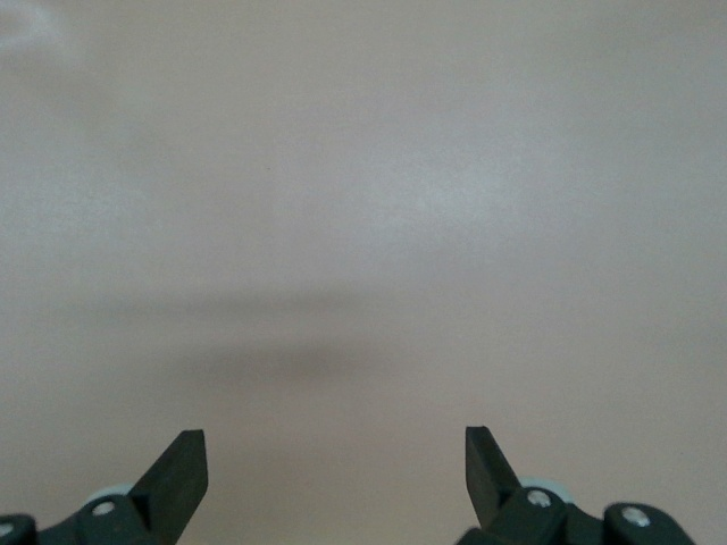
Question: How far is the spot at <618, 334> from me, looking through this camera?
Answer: 24.0 inches

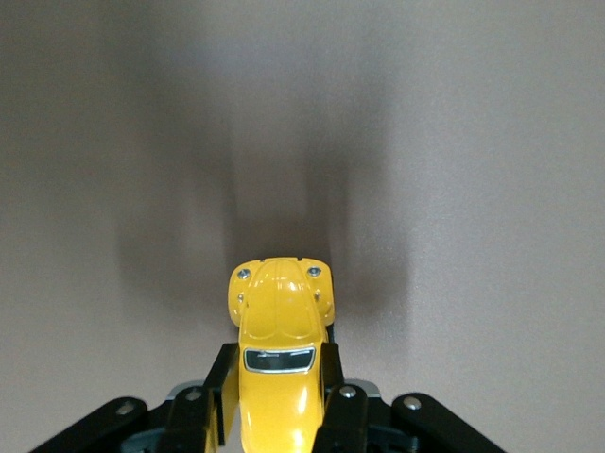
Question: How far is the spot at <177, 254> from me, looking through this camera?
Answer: 7.0 inches

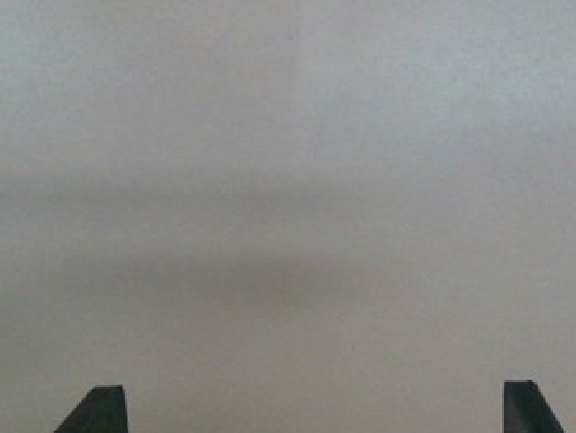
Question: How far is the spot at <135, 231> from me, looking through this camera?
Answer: 26.9 inches

